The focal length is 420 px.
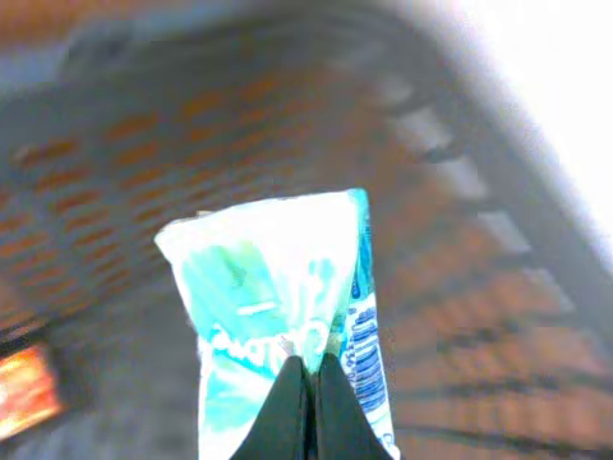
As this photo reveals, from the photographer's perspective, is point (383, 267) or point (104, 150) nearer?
point (104, 150)

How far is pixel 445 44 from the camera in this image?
260mm

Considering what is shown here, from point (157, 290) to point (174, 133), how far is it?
18.4 cm

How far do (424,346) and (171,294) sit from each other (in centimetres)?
21.8

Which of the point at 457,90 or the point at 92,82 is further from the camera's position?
the point at 457,90

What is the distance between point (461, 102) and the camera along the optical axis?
0.250m

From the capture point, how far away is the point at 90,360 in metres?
0.332

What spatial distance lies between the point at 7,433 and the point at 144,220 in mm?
176

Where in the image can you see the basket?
(480, 257)

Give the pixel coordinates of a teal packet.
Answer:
(290,294)

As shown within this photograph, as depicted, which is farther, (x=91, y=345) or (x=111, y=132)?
(x=91, y=345)

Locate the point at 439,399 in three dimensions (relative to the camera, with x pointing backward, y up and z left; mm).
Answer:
(-302, -125, -99)

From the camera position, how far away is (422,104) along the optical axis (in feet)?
0.860

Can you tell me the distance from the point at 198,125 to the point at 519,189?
0.611ft

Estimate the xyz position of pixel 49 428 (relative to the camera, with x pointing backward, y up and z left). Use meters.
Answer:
(-0.309, -0.148, 0.191)

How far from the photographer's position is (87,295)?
0.318 meters

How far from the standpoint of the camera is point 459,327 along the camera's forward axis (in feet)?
0.903

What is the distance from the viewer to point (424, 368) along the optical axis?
0.312 metres

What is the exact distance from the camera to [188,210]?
294mm
